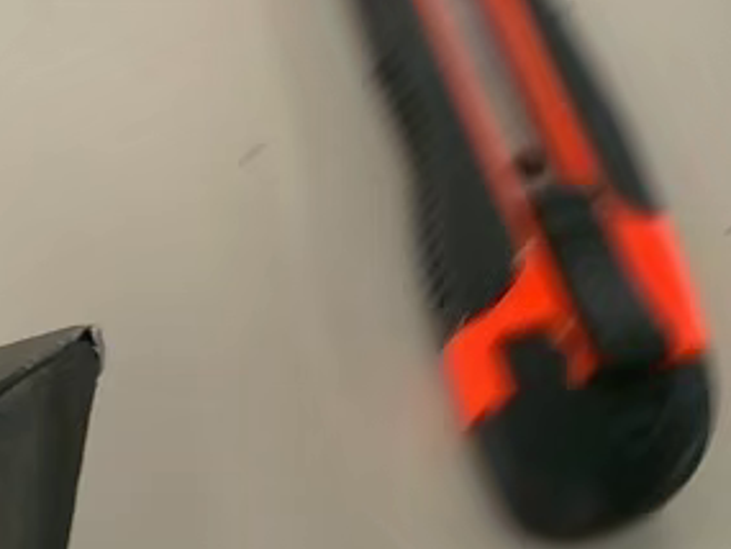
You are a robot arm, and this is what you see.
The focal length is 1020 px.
1. Say whether pixel x=337, y=162 is located less than 30 centimetres from the camera that shot this. Write 1 for yes and 0 for no.
1
2. Say whether the utility knife @ x=509, y=180 is located less than 9 centimetres from the camera that shot this. Write 1 for yes and 0 for no.
0
3. Say whether pixel x=596, y=221 is located less than 8.3 centimetres from the camera that shot this. Write 1 for yes and 0 for no.
0
4. Say whether pixel x=478, y=162 is located less than 30 centimetres from the camera that shot this. Write 1 for yes and 0 for no.
1
5. Say whether pixel x=357, y=19 is located less than 10 centimetres from the camera that shot this. Write 1 for yes and 0 for no.
0
6. Say whether pixel x=588, y=347 is located less than 30 centimetres from the camera that shot this. Write 1 for yes and 0 for no.
1
7. What's nearer the camera in this picture, pixel x=586, y=529 or pixel x=224, y=91?
pixel x=586, y=529
8. how far between the utility knife @ x=509, y=180 and pixel x=478, y=162
I need it in centimeters.
0.5 centimetres
